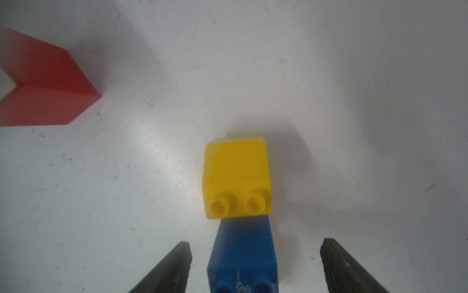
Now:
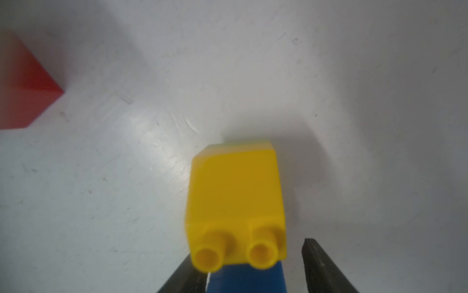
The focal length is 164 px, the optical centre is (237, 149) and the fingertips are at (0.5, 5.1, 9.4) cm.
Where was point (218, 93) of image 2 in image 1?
[222, 99]
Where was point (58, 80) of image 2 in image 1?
[97, 87]
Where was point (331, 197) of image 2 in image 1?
[312, 182]
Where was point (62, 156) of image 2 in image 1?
[94, 148]
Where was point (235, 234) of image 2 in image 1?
[236, 195]
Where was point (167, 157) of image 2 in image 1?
[180, 149]
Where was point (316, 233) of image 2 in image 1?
[302, 213]
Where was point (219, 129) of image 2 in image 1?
[223, 127]
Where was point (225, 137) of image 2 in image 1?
[227, 133]
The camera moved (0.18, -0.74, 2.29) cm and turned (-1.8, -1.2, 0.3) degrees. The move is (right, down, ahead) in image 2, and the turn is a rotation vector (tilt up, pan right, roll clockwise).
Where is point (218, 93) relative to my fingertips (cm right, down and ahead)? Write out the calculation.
Same point in image 1: (222, 99)
Lens distortion: small
With the camera's turn undone = (222, 99) rotated by (1.8, 1.2, -0.3) degrees = (225, 93)
Shift in x = 225 - 218 = 7 px, too small to triangulate
Estimated depth ≈ 8.3 cm
Right of the camera ≈ -1.0 cm
Down from the camera ≈ -2.6 cm
Offset = (right, down, depth) - fingertips = (-1.0, -2.6, 8.3) - (0.5, 5.1, 9.4) = (-1.5, -7.7, -1.1) cm
Would the fingertips close on that exact spot? no
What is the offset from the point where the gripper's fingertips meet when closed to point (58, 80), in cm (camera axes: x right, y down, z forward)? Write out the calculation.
Same point in image 1: (97, 87)
Lens distortion: small
With the camera's turn undone = (97, 87) rotated by (1.8, 1.2, -0.3) degrees = (101, 83)
Shift in x = 101 - 58 = 43 px
Pixels from centre = 101 - 237 = -136 px
Depth = (focal length * move right - pixels from centre * move ahead) / shift = (164 * 0.18 - (-136) * 2.29) / 43 = (29.52 - (-311.44)) / 43 = 340.96 / 43 = 7.9 cm
Right of the camera ≈ -8.7 cm
Down from the camera ≈ -3.1 cm
Offset = (right, down, depth) - fingertips = (-8.7, -3.1, 7.9) - (0.5, 5.1, 9.4) = (-9.2, -8.2, -1.5) cm
Would the fingertips close on that exact spot? no
